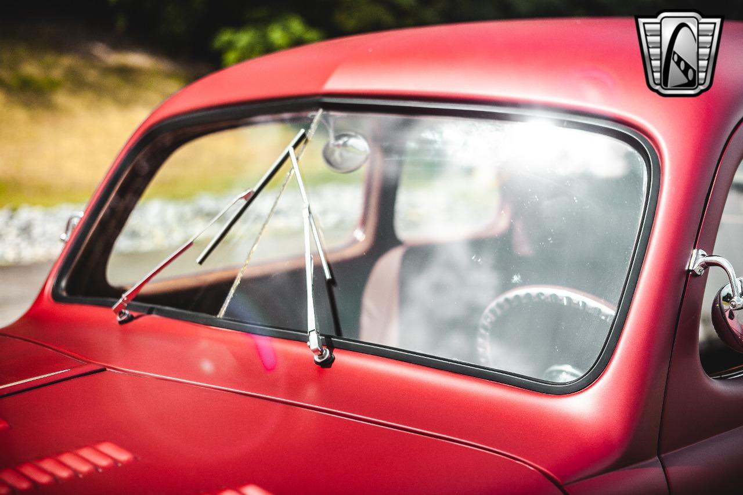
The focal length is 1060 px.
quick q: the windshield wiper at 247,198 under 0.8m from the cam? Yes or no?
No

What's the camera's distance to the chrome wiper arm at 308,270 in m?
1.76

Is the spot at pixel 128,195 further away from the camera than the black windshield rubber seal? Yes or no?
Yes

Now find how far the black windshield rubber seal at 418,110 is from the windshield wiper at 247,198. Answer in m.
0.34

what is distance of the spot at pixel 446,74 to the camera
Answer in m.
1.82

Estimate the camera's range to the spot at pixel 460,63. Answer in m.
1.82

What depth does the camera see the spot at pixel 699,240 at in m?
1.58

